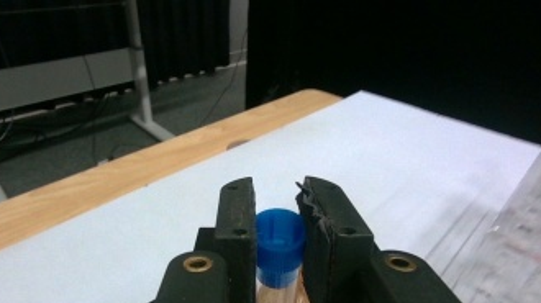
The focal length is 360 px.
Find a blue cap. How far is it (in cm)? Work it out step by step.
Pixel: (279, 221)
Edge pixels: (280, 210), (280, 287)
Size in pixels = 287 - 210 = 77 px
Real size ≈ 2.0 cm
Distance = focal length × real size / size in pixels = 360 × 2.0 / 77 = 9.4 cm
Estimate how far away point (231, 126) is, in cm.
50.1
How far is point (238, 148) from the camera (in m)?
0.411
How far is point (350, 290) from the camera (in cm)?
7.6
